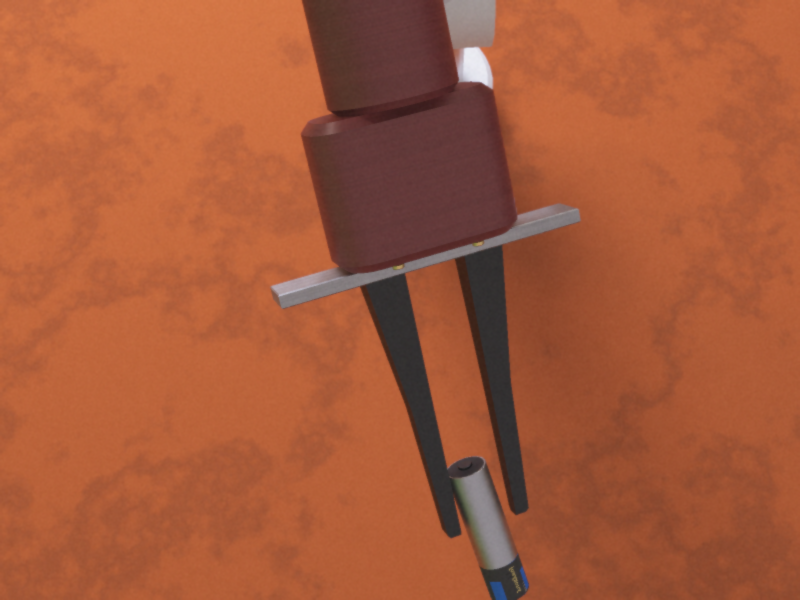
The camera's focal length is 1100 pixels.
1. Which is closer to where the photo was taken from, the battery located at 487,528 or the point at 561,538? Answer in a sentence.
For the battery located at 487,528 versus the point at 561,538, closer to the camera is the battery located at 487,528.
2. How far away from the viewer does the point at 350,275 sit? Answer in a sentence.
The camera sees the point at 350,275 at a depth of 431mm.
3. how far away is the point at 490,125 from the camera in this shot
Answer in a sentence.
The distance from the camera to the point at 490,125 is 426mm.
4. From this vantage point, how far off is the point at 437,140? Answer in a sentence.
Seen from the camera, the point at 437,140 lies at a depth of 419mm.
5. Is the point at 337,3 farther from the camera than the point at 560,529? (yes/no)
no
